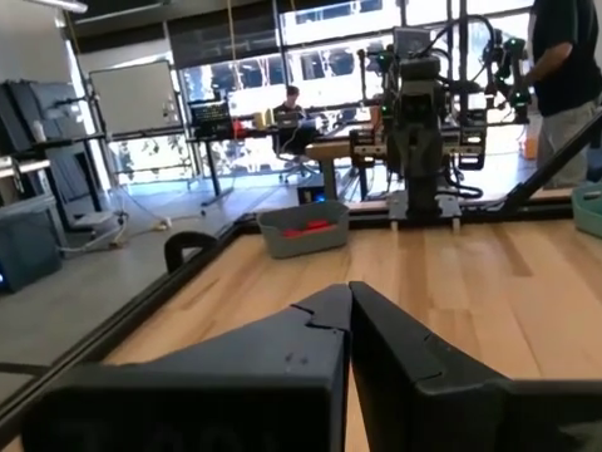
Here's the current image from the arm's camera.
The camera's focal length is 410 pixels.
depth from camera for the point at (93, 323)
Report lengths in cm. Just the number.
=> 233.7
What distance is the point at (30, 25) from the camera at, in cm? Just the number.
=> 435.0
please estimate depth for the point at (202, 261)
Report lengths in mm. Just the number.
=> 688
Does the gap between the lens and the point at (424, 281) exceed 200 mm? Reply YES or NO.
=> YES.
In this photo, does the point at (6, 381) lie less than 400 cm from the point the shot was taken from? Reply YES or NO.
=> YES.
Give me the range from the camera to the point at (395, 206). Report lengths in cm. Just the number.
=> 78.6
